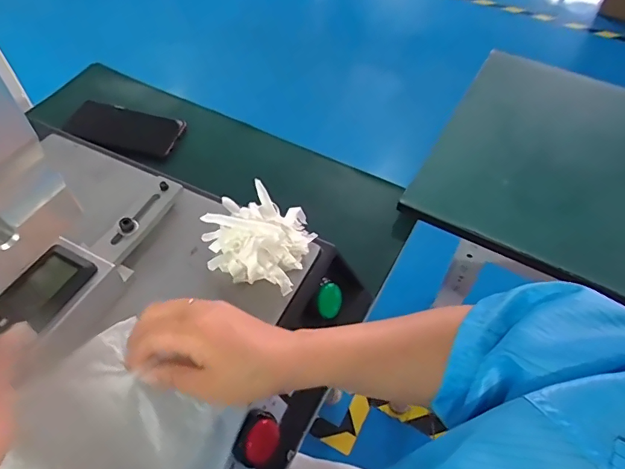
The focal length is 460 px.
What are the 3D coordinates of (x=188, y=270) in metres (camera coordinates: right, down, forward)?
(-0.118, 0.034, 0.436)

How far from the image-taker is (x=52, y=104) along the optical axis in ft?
2.24

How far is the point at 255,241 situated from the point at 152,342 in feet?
0.39

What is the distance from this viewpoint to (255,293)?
1.372 ft

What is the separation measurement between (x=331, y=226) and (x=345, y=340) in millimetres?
288

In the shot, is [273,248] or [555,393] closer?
[555,393]

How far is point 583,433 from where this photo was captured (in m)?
0.23

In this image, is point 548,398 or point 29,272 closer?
point 548,398

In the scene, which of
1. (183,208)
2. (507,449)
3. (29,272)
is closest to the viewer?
(507,449)

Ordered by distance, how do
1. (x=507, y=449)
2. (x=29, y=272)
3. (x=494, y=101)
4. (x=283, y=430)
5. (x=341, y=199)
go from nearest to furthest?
(x=507, y=449) → (x=29, y=272) → (x=283, y=430) → (x=341, y=199) → (x=494, y=101)

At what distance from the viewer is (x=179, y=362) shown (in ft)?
1.10

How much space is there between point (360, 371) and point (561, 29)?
7.421ft

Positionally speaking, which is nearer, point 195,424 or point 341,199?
point 195,424

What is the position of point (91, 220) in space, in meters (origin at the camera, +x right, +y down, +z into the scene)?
(-0.211, -0.013, 0.441)

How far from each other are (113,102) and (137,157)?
12.5 centimetres

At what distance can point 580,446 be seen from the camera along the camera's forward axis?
0.23 meters

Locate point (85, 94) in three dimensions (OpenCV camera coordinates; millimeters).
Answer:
(-341, -210, 691)

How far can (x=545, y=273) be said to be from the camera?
53.2 cm

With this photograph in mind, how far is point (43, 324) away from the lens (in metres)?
0.36

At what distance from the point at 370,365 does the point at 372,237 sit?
253 mm

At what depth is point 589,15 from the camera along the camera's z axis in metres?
2.08

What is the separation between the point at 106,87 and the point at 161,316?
501 millimetres

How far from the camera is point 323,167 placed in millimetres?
642
